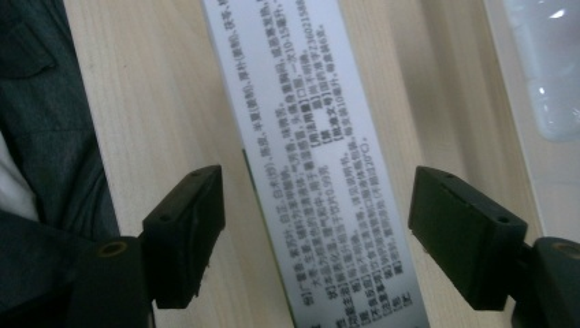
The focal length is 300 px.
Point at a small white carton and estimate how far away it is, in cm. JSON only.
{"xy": [308, 157], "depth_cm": 5.7}
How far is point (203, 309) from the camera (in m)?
0.153
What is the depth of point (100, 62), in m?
0.146
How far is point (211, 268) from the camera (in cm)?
15.3
